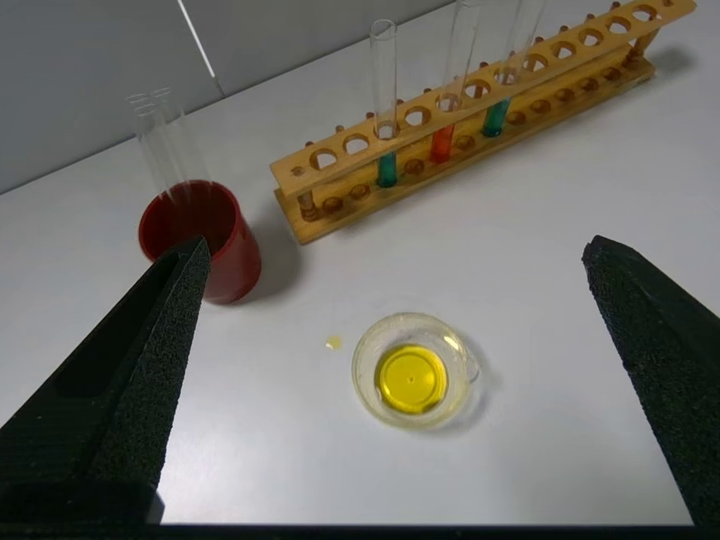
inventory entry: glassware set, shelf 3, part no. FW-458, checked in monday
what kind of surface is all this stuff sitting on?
it's all on a smooth, plain white tabletop.
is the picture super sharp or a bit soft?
it's a bit soft and grainy, though everything is still easy to make out.
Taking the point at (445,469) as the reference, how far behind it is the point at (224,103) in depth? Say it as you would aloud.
One hundred seventy-five millimetres.
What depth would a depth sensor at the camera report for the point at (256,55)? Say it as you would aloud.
Five hundred twenty-five millimetres.
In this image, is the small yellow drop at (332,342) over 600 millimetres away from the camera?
No.
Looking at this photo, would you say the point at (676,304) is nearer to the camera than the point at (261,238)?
Yes.
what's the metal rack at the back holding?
the rack is actually wooden, and it's holding glass tubes with colored liquid in them.
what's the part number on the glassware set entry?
it's FW-458
